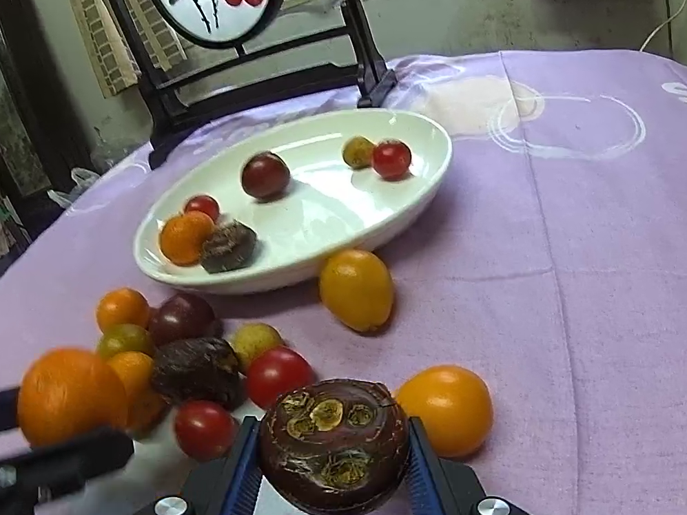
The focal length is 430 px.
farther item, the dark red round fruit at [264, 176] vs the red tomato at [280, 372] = dark red round fruit
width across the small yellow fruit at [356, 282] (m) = 0.042
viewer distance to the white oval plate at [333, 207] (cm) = 31.0
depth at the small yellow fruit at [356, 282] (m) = 0.205
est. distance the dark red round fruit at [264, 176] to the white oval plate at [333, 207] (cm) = 6.5
